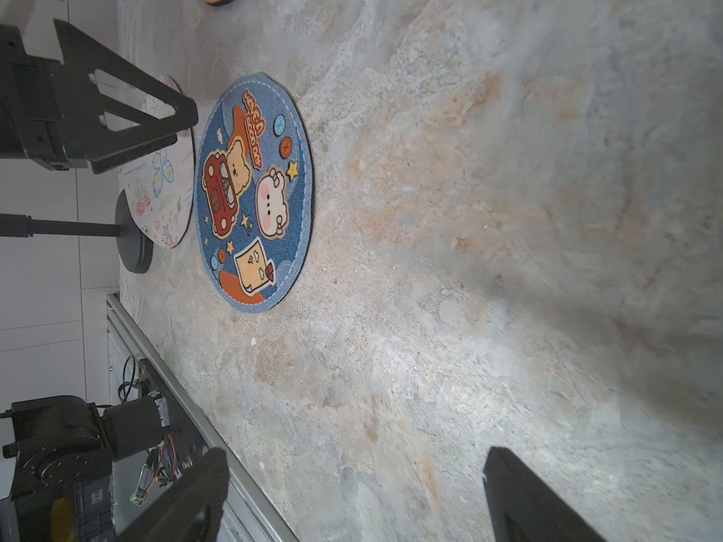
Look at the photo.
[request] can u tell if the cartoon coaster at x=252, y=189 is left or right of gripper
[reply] Left
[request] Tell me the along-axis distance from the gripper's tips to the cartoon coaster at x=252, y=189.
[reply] Approximately 202mm
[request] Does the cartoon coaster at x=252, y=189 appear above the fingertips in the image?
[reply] Yes
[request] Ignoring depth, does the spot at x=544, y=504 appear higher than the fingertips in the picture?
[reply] No
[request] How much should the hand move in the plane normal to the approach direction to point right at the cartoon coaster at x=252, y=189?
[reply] 92mm to the left, 38mm up
